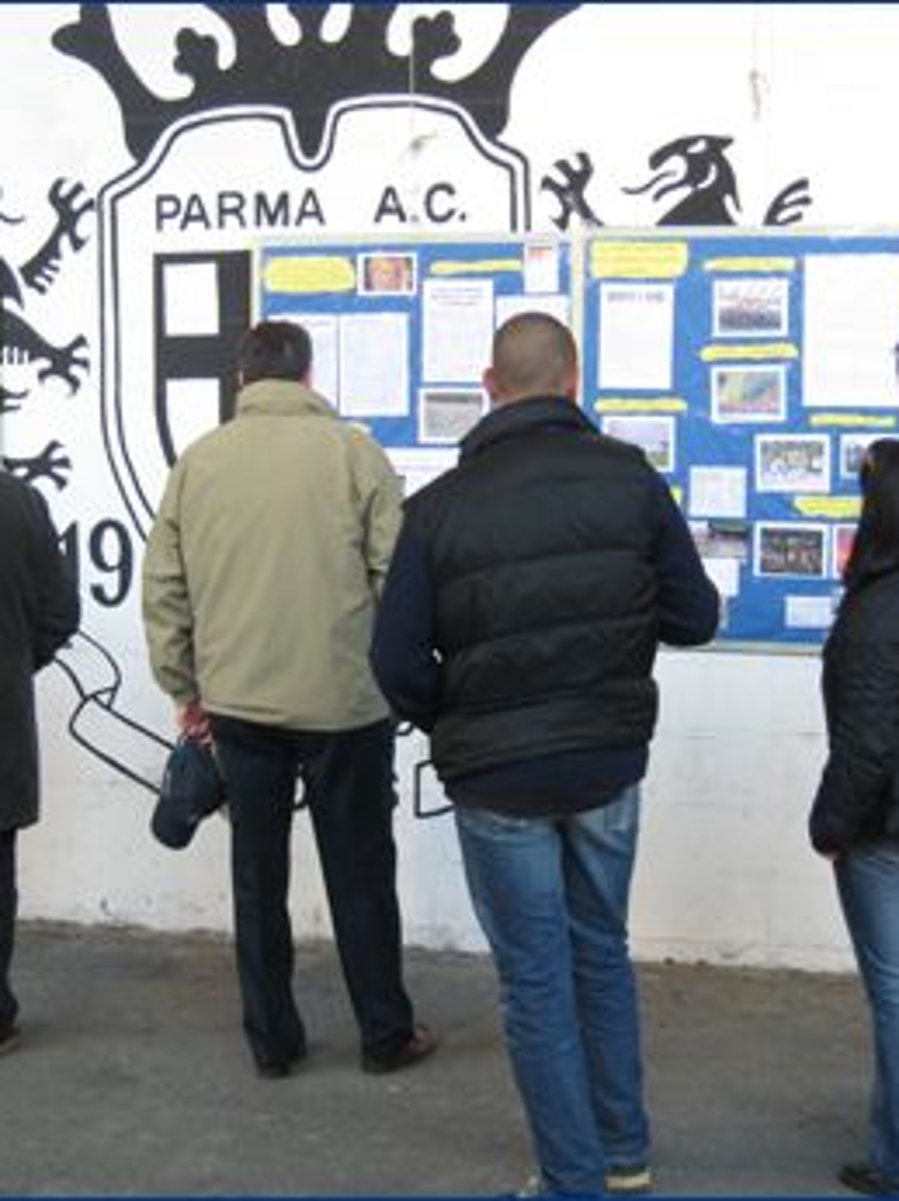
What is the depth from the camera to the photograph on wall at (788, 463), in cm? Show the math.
Edges: (754, 463), (830, 463)
Physical size across the view ≈ 23.3 cm
Size in the image = 830 − 754 = 76 px
Focal length ≈ 1750 px
Depth = focal length × physical size ÷ size in the image = 1750 × 23.3 ÷ 76 = 536.5 cm
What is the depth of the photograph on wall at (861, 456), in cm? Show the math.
Edges: (839, 438), (891, 438)
Physical size across the view ≈ 15.7 cm
Size in the image = 891 − 839 = 52 px
Depth = focal length × physical size ÷ size in the image = 1750 × 15.7 ÷ 52 = 528.4 cm
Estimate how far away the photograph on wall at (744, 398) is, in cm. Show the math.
Edges: (710, 395), (787, 395)
Physical size across the view ≈ 23.4 cm
Size in the image = 787 − 710 = 77 px
Depth = focal length × physical size ÷ size in the image = 1750 × 23.4 ÷ 77 = 531.8 cm
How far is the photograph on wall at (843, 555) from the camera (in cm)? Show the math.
Edges: (842, 525), (841, 581)
Physical size across the view ≈ 17.2 cm
Size in the image = √((842 − 841)² + (581 − 525)²) = 56 px
Depth = focal length × physical size ÷ size in the image = 1750 × 17.2 ÷ 56 = 537.5 cm
